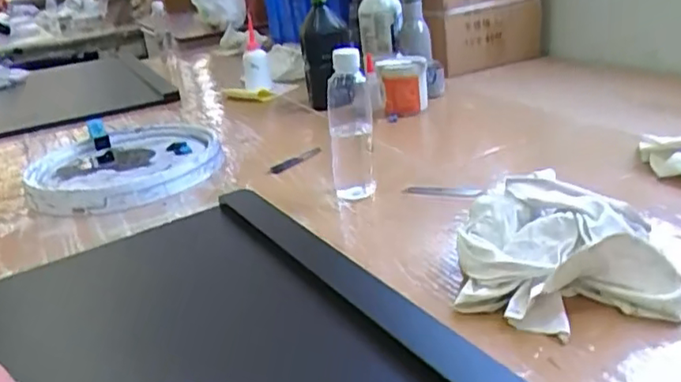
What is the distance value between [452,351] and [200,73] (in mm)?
2105

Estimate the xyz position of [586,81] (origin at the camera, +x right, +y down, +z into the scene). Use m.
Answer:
(0.472, -0.210, 1.164)

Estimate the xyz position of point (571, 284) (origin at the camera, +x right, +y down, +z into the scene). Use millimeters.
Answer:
(200, 81, 526)

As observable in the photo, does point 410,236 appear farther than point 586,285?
Yes

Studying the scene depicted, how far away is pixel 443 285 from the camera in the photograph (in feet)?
2.10

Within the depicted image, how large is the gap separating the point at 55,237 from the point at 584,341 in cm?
67.1

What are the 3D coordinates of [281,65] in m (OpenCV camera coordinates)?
(-0.146, -0.313, 1.509)

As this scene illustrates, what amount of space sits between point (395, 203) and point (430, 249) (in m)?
0.13

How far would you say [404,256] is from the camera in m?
0.67

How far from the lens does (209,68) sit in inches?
90.40

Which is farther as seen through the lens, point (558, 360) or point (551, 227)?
point (551, 227)

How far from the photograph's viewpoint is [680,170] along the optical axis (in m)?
0.71

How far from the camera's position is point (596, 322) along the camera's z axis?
20.21 inches

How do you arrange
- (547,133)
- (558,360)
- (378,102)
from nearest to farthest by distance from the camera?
(558,360) < (547,133) < (378,102)

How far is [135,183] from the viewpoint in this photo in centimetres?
88.1

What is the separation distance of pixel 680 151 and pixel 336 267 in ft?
1.43

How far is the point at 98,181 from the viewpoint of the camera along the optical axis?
0.93 metres

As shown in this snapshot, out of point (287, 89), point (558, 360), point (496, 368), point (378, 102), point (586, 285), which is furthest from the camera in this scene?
point (287, 89)

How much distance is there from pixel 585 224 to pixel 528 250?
0.06 meters

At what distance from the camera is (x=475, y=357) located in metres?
0.44

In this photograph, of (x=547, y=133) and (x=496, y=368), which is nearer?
(x=496, y=368)

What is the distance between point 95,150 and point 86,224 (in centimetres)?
27.7

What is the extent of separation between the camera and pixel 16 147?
123.6cm
